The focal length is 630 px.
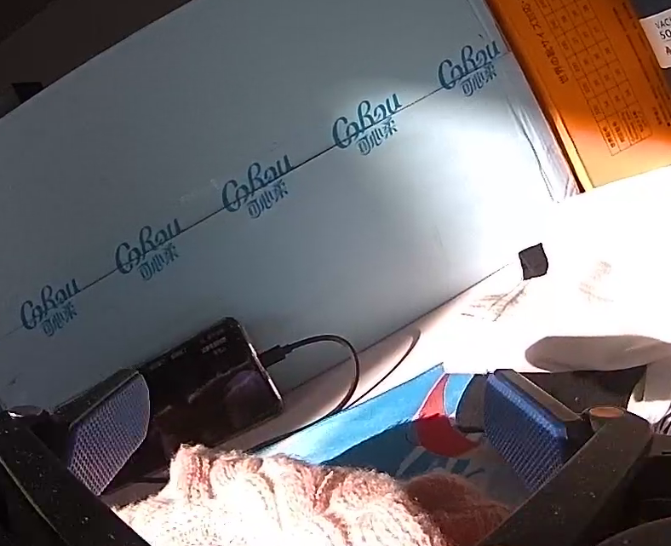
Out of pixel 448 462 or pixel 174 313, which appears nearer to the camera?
pixel 448 462

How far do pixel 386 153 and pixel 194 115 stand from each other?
133 millimetres

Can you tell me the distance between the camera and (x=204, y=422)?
0.421 metres

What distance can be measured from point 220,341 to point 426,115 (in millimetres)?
208

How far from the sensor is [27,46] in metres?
3.740

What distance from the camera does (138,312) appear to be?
42.6 centimetres

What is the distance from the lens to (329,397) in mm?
400

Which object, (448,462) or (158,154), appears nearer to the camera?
(448,462)

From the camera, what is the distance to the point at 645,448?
8.2cm

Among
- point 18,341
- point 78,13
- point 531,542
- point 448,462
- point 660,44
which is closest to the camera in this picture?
point 531,542

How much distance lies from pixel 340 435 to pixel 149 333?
0.538 feet

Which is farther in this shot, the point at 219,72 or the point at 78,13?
the point at 78,13

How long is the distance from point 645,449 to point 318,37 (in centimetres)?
38.4

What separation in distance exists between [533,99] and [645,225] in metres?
0.190

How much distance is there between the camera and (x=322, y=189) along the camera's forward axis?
16.84 inches

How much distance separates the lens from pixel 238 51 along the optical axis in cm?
40.9

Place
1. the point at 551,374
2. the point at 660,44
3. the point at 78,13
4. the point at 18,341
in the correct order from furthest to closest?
1. the point at 78,13
2. the point at 18,341
3. the point at 660,44
4. the point at 551,374

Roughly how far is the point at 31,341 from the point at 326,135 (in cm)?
25.7

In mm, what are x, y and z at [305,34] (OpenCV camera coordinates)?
(-20, -162, 412)

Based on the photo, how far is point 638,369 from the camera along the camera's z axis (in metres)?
0.213

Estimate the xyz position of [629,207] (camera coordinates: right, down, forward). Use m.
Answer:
(0.154, -0.032, 0.308)

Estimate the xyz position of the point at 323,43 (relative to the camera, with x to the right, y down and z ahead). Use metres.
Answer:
(-0.008, -0.156, 0.414)

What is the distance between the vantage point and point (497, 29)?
42.7 centimetres
